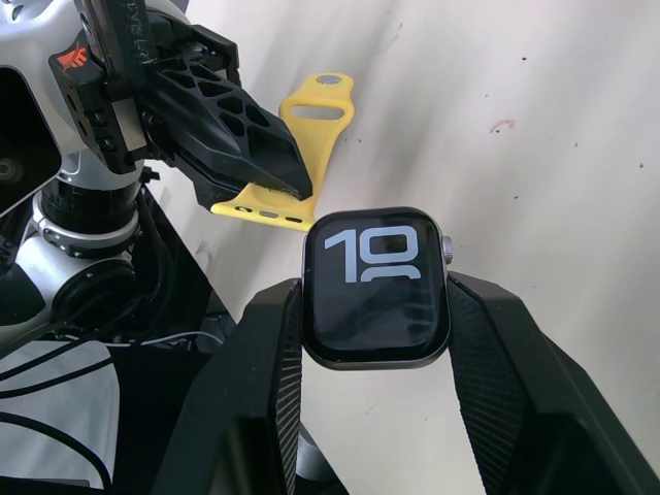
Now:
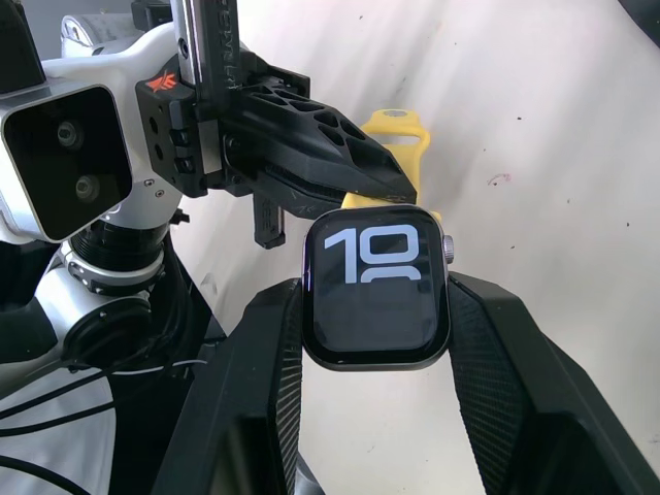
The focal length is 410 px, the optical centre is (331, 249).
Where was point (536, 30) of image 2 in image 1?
out of view
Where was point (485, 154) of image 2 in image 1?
[487, 99]
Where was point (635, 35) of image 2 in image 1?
out of view
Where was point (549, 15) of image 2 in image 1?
out of view
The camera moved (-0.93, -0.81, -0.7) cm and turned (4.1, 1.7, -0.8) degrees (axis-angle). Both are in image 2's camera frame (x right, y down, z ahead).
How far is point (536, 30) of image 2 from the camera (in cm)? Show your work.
Match in image 1: out of view, so can't triangulate
Depth by eye ≈ 20.3 cm
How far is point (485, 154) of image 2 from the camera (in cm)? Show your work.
Match in image 1: (487, 99)
Lens distortion: small
With the camera's turn undone = (487, 99) rotated by (-4.1, -1.7, 0.8) degrees = (472, 135)
Parallax in y = 135 − 154 = -19 px
Pixels from centre = 135 − 249 = -114 px
Depth = (focal length × move down − pixels from centre × move ahead) ÷ parallax = (410 × (-0.81) − (-114) × (-0.7)) ÷ (-19) = (-332.1 − 79.8) ÷ (-19) = -411.9 ÷ (-19) = 21.7 cm
